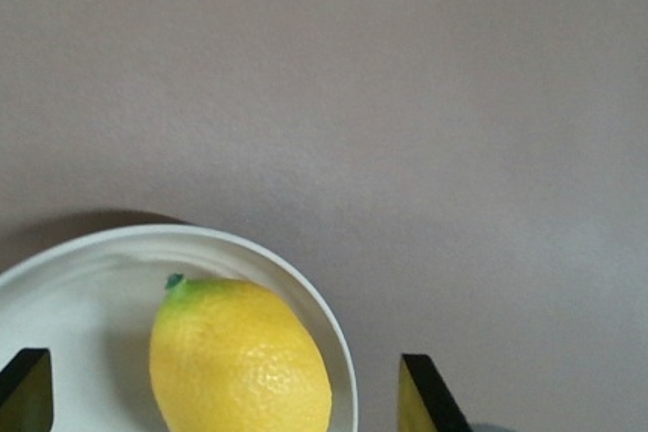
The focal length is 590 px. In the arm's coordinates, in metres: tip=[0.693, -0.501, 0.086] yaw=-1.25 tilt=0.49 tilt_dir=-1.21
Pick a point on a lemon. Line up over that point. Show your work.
Lemon: pixel (239, 381)
Going straight down, the gripper lands at: (178, 336)
Error right in the picture: about 0.014 m
Error up in the picture: about -0.012 m
Picture right, in the arm's axes = (cos(yaw), sin(yaw)) = (cos(-1.25), sin(-1.25)) = (0.315, -0.949)
Picture up, in the arm's axes = (-sin(yaw), cos(yaw)) = (0.949, 0.315)
Move = error right * picture right + error up * picture up = 0.014 * (0.315, -0.949) + (-0.012) * (0.949, 0.315) = (-0.007, -0.017) m
Goal = tip + move = (0.693, -0.501) + (-0.007, -0.017) = (0.686, -0.518) m
Length of the move = sqrt((-0.007)^2 + (-0.017)^2) = 0.018 m
Already lined up (within 0.02 m)? 0.018 < 0.02, so yes
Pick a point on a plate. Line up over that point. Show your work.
Plate: pixel (84, 300)
Going straight down, the gripper lands at: (178, 336)
Error right in the picture: about -0.023 m
Error up in the picture: about 0.006 m
Picture right, in the arm's axes = (cos(yaw), sin(yaw)) = (cos(-1.25), sin(-1.25)) = (0.315, -0.949)
Picture up, in the arm's axes = (-sin(yaw), cos(yaw)) = (0.949, 0.315)
Move = error right * picture right + error up * picture up = -0.023 * (0.315, -0.949) + 0.006 * (0.949, 0.315) = (-0.002, 0.024) m
Goal = tip + move = (0.693, -0.501) + (-0.002, 0.024) = (0.691, -0.477) m
Length of the move = sqrt((-0.002)^2 + 0.024^2) = 0.024 m
Already lined up (within 0.02 m)? 0.024 >= 0.02, so no
